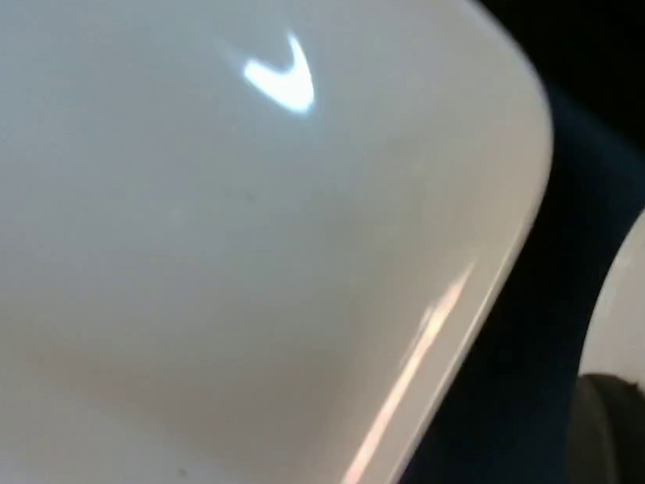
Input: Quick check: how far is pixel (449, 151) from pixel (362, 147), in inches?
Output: About 1.2 inches
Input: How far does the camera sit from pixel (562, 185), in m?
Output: About 0.239 metres
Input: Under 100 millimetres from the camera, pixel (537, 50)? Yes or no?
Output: No
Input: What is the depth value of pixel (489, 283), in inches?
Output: About 9.0 inches
